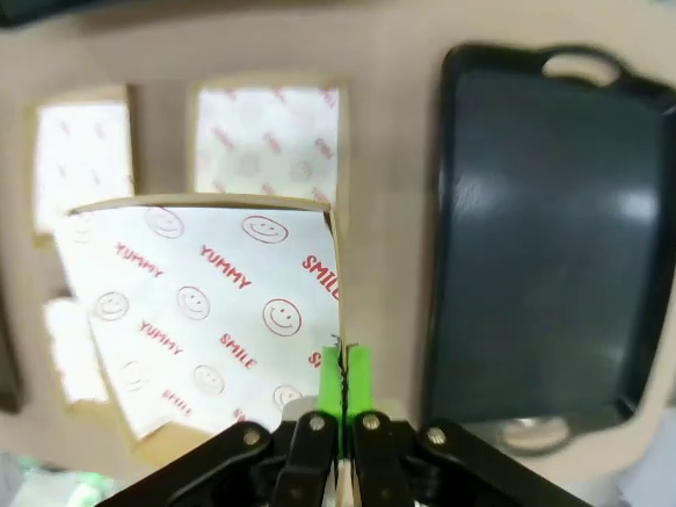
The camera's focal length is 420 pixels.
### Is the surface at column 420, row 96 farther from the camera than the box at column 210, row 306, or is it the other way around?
surface at column 420, row 96

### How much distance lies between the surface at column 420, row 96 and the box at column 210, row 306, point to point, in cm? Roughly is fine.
28

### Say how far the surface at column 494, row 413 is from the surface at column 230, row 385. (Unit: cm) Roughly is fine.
35

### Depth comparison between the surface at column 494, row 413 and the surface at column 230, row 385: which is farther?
surface at column 494, row 413

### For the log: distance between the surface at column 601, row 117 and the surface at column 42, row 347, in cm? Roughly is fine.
66

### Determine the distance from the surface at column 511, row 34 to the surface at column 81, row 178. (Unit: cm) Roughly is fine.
44

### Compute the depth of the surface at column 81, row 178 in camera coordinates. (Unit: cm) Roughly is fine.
36

